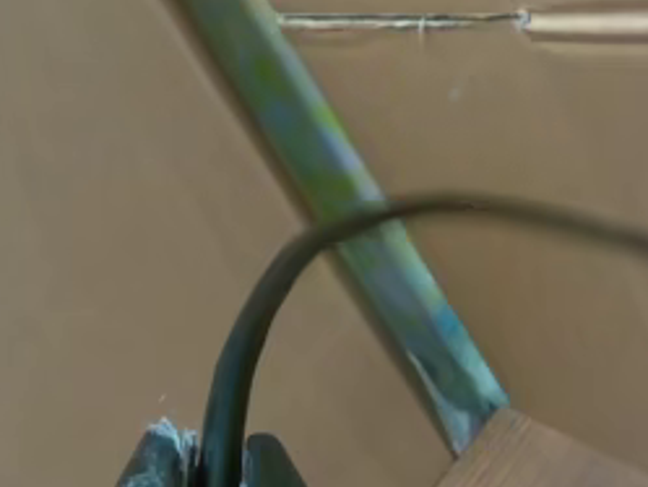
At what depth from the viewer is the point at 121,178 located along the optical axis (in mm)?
553

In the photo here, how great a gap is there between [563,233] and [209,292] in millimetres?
245

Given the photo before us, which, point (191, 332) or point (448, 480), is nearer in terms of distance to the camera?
point (191, 332)

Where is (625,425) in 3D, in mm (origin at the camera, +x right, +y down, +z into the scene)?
(223, 134, 674)

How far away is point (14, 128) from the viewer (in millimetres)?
503

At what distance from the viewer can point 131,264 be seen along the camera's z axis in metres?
0.569

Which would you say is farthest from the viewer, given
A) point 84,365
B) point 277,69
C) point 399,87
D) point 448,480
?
point 448,480

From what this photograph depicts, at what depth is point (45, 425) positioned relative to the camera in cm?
55.5

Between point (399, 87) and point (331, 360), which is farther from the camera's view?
point (331, 360)

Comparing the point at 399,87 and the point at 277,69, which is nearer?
the point at 399,87

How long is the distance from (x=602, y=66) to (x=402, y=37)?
12.5 centimetres

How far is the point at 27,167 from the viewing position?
513mm

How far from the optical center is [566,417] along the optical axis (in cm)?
75.0

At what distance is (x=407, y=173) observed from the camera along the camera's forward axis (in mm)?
608

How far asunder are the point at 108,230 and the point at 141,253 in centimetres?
3.1

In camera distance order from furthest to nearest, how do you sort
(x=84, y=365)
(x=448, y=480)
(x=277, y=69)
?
(x=448, y=480)
(x=277, y=69)
(x=84, y=365)

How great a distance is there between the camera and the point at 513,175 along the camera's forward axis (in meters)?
0.516

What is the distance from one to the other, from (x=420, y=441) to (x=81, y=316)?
35.0 cm

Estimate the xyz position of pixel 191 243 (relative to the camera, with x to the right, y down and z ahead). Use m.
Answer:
(-0.095, -0.001, 0.594)

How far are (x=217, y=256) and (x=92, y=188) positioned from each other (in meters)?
0.110

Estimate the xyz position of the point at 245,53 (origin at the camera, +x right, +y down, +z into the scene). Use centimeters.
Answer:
(-5.7, -13.5, 59.0)

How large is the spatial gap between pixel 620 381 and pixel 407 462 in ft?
0.721

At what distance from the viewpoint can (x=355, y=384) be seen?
28.11 inches
